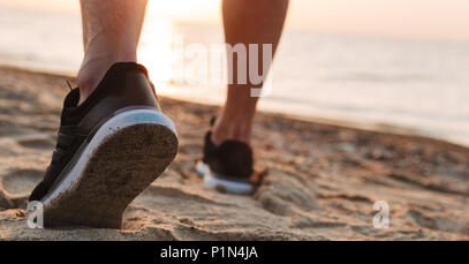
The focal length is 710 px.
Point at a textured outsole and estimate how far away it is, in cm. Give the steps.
Position in the image: (114, 176)
Opposite edges: (46, 226), (169, 128)
Span in the image = √((169 − 46)² + (226 − 128)²) = 157 px
Actual span ≈ 20.2 cm
Depth = focal length × actual span ÷ span in the image = 710 × 20.2 ÷ 157 = 91.4 cm
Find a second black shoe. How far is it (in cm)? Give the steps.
Position in the image: (106, 151)
Opposite edges: (63, 225), (146, 73)
Span in the image = √((146 − 63)² + (225 − 73)²) = 173 px
Actual span ≈ 22.4 cm
Depth = focal length × actual span ÷ span in the image = 710 × 22.4 ÷ 173 = 91.9 cm
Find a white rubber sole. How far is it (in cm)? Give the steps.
Position in the image: (99, 138)
Opposite edges: (42, 201), (151, 108)
Span in the image = √((151 − 42)² + (201 − 108)²) = 143 px
Actual span ≈ 17.9 cm
Depth = focal length × actual span ÷ span in the image = 710 × 17.9 ÷ 143 = 88.9 cm
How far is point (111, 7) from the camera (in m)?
0.935
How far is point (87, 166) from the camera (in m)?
0.901
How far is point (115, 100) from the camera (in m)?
0.917
